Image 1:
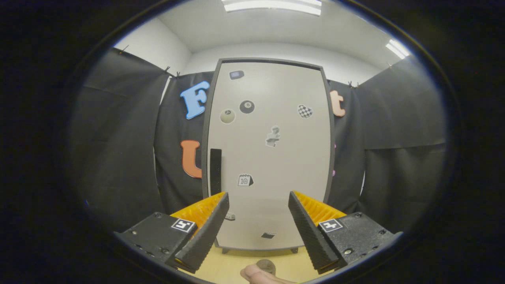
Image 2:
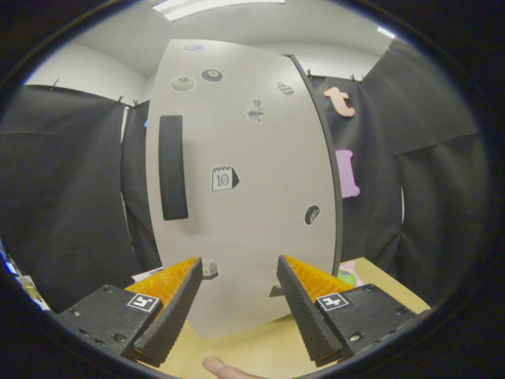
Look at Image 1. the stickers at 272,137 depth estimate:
36cm
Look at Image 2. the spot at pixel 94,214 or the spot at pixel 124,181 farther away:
the spot at pixel 124,181
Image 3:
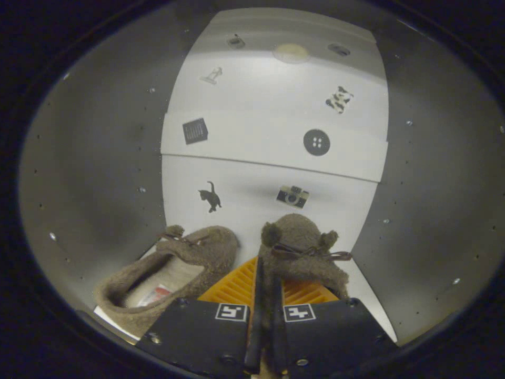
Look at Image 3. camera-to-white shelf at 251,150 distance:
22cm
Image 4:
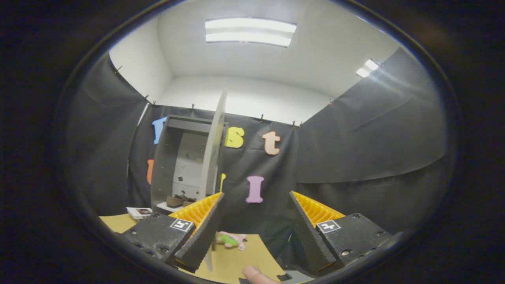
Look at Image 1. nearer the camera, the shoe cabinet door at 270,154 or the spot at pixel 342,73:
the shoe cabinet door at 270,154
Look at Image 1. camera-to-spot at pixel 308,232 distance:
7cm
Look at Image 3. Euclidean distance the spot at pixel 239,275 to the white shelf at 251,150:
17cm
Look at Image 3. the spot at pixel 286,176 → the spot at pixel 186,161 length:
14cm
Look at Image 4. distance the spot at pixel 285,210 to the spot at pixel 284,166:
48cm
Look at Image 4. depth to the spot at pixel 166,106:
113cm
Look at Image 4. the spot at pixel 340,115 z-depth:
71cm
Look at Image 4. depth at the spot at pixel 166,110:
112cm
